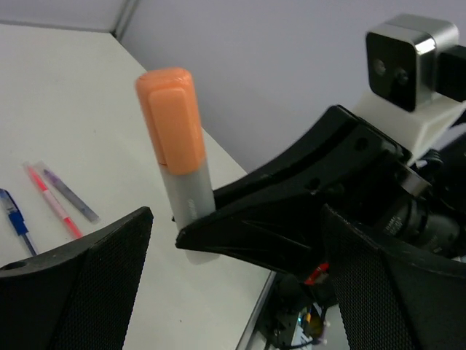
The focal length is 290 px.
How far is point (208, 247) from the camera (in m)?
0.164
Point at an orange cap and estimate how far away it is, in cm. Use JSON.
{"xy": [165, 90], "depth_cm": 11.2}
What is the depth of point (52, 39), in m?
0.594
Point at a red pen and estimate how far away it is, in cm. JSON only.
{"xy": [59, 211], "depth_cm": 37.8}
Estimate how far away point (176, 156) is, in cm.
12.9
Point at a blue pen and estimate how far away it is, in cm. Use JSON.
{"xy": [9, 204], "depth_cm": 34.6}
